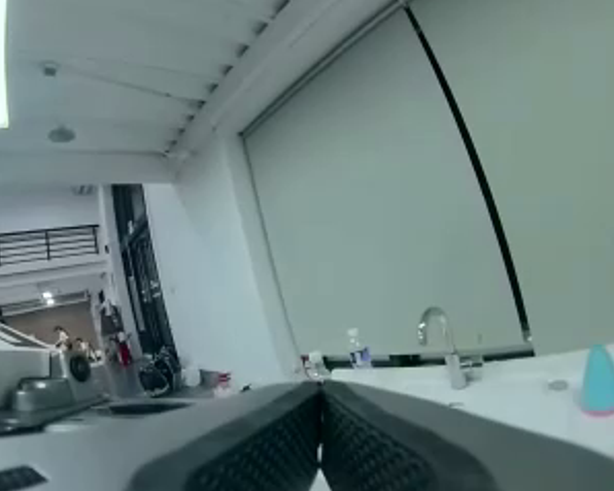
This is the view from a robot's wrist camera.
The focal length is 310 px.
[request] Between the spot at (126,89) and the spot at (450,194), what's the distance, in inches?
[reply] 99.7 inches.
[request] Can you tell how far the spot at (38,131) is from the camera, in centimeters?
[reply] 216.2 centimeters.
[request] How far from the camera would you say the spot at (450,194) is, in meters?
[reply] 1.570 meters.
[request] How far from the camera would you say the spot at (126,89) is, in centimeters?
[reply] 216.5 centimeters.
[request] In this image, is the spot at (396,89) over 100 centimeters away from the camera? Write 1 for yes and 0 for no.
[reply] 1
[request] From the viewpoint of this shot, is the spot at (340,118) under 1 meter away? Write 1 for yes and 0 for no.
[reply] 0
